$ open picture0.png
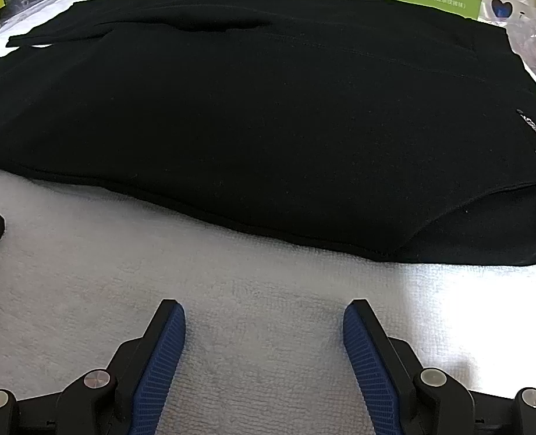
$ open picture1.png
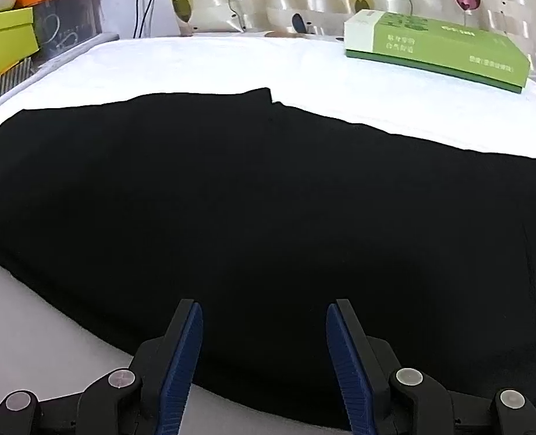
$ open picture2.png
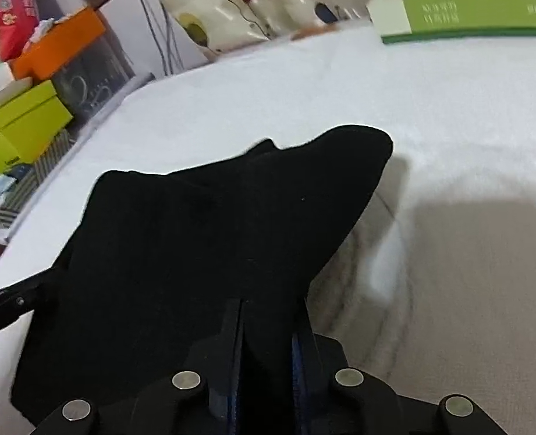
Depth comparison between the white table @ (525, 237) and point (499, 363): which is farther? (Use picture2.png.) Ranking the white table @ (525, 237) and point (499, 363) by depth, the farther comes out as the white table @ (525, 237).
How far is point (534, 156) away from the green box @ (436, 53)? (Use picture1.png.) The green box @ (436, 53) lies at a distance from point (534, 156) of about 18.6 cm.
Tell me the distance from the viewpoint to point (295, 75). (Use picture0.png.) The scene depth at point (295, 75) is 21.5 cm.
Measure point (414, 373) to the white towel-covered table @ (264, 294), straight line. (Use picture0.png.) A straight line from point (414, 373) to the white towel-covered table @ (264, 294) would be 6.4 cm long.
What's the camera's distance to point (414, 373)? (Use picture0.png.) The distance from the camera to point (414, 373) is 7.7 cm.
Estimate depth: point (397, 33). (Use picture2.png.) The distance between the camera and point (397, 33) comes out to 30.4 cm.
